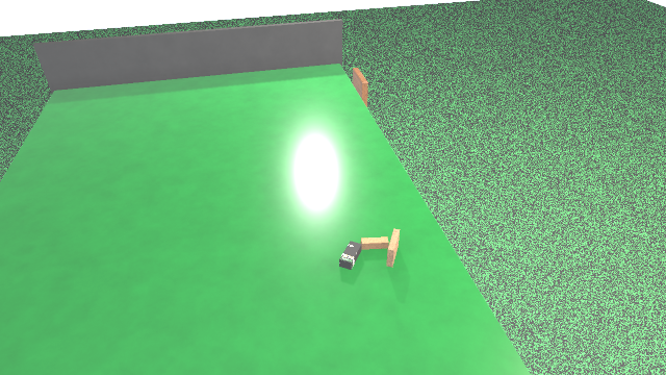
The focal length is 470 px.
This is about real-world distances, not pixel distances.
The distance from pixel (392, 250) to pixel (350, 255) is 9.3 centimetres.
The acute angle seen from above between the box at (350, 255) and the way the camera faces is 24°.
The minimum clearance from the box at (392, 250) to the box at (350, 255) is 6.2 centimetres.
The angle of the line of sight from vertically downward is 54°.
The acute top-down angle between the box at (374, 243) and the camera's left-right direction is 3°.
